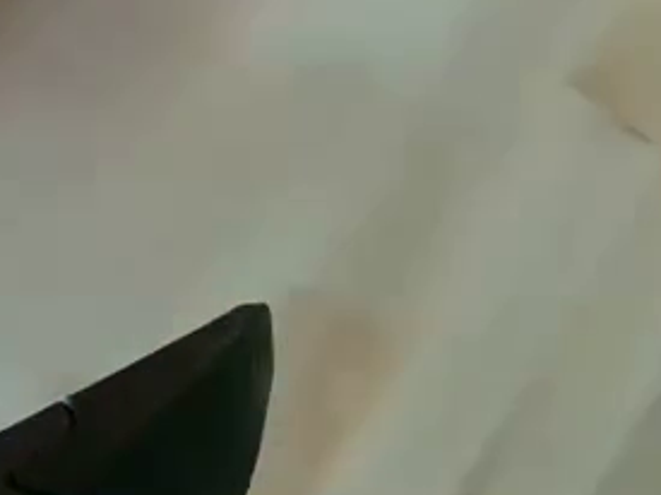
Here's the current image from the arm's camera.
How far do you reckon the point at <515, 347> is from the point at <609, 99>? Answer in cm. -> About 8.5 cm.
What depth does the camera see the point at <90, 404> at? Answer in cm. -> About 8.0 cm.
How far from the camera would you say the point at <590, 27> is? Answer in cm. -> About 22.3 cm.
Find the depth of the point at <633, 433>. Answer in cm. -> About 26.8 cm.
